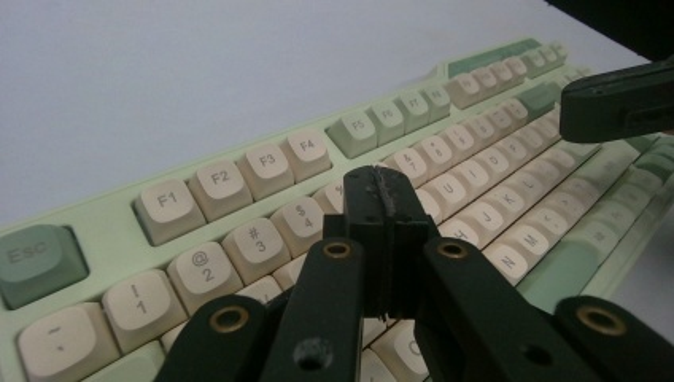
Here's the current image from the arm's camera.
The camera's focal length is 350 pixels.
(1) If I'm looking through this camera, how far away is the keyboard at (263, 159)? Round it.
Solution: 13 cm.
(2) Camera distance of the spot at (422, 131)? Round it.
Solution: 18 cm.
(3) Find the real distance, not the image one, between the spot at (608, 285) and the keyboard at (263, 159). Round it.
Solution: 16 cm.
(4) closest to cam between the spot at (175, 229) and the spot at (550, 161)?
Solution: The spot at (175, 229).
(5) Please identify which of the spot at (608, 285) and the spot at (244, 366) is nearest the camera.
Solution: The spot at (244, 366).
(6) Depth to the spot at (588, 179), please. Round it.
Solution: 18 cm.
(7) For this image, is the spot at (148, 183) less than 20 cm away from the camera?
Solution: Yes.
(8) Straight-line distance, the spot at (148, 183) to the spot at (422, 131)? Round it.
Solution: 13 cm.
